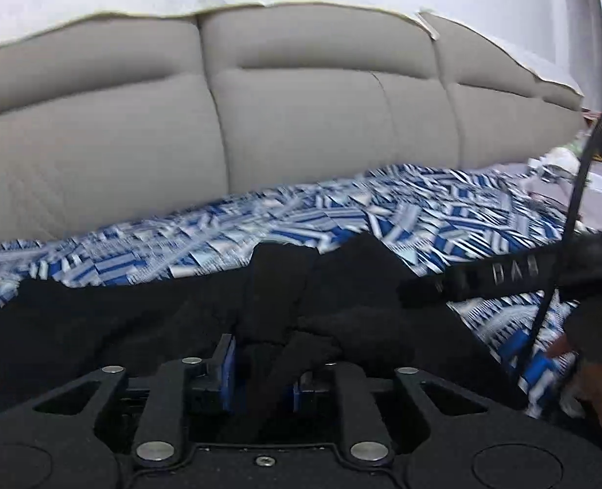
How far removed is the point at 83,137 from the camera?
0.492 meters

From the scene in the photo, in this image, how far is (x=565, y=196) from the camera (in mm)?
720

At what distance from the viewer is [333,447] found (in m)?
0.062

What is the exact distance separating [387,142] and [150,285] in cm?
61.4

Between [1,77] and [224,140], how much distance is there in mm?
440

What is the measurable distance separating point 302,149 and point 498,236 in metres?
0.398

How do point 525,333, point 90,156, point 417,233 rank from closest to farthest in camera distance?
point 525,333 < point 417,233 < point 90,156

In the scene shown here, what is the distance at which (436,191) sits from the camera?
1.987 ft

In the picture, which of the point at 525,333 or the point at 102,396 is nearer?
the point at 102,396

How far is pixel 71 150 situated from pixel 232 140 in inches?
11.25

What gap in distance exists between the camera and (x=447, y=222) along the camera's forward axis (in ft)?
1.496

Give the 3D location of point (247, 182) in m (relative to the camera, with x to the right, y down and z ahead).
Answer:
(-0.097, -0.114, 0.656)

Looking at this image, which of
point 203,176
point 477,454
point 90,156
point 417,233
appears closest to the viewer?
point 477,454

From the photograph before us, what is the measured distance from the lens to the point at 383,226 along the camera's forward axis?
1.447 feet

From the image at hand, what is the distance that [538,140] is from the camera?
113.3 cm

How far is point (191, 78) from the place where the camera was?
0.607 m

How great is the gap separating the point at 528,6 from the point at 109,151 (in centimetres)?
184.3

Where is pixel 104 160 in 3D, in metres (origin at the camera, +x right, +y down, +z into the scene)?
(-0.311, -0.138, 0.512)

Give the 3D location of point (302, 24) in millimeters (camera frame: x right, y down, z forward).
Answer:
(13, -466, 670)

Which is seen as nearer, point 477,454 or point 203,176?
point 477,454

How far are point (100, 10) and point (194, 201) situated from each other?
413mm

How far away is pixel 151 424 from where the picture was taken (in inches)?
2.52

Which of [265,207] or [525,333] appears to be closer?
[525,333]
